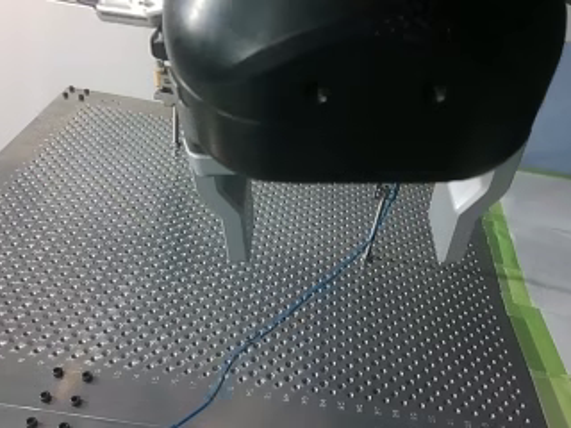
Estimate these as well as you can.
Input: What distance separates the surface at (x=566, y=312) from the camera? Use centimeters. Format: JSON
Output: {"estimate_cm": 75.8}
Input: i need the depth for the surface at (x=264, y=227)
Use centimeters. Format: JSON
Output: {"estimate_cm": 81.9}
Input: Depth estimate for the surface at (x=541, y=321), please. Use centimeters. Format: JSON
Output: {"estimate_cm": 73.0}
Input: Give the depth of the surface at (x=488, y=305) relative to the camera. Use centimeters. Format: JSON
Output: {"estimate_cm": 74.2}
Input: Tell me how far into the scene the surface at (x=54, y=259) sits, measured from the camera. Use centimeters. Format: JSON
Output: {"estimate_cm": 70.2}
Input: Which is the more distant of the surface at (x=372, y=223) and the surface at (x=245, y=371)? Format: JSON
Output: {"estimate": "surface at (x=372, y=223)"}
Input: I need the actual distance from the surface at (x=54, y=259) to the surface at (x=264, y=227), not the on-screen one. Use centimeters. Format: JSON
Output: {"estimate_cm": 29.1}
